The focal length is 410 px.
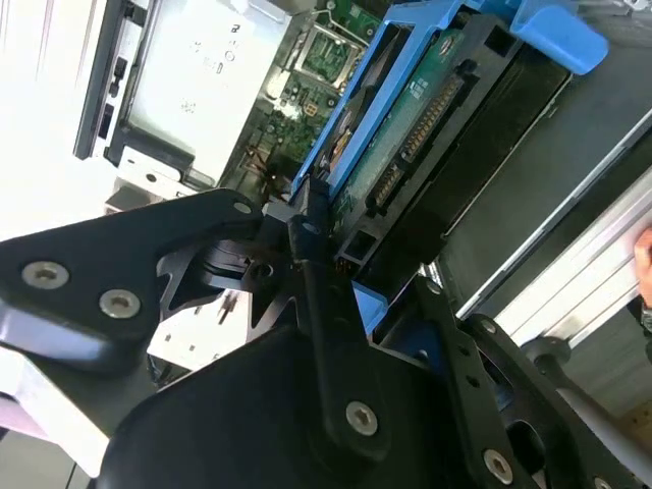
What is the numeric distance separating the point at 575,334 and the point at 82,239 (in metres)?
0.67

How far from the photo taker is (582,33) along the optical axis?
0.09 m

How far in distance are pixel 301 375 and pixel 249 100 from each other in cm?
24.4

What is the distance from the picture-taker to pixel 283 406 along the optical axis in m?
0.07

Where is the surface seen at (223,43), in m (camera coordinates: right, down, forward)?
(-0.066, -0.130, 0.262)

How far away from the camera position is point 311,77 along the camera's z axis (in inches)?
15.79

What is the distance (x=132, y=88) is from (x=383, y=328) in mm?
250

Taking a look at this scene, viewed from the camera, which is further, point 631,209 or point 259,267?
point 631,209

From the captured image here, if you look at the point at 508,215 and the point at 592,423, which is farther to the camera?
the point at 592,423

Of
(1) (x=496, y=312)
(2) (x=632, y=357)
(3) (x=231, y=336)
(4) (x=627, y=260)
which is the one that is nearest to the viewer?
(1) (x=496, y=312)

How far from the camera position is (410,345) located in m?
0.11

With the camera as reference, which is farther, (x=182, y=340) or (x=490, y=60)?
(x=182, y=340)

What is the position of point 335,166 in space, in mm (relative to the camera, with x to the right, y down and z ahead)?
(5, -31, 167)

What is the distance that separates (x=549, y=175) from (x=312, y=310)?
329 mm

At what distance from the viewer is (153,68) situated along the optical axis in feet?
0.89

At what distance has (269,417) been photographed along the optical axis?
67 mm

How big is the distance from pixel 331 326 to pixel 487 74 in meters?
0.07

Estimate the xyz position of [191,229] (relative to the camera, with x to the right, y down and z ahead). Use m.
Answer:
(-0.032, -0.003, 0.095)

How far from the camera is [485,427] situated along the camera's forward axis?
0.254 ft

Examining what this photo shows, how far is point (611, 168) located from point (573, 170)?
0.03 m

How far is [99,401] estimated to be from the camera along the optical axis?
0.06 m

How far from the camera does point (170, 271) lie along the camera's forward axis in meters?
0.10

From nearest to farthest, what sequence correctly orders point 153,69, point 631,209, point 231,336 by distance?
point 153,69
point 631,209
point 231,336
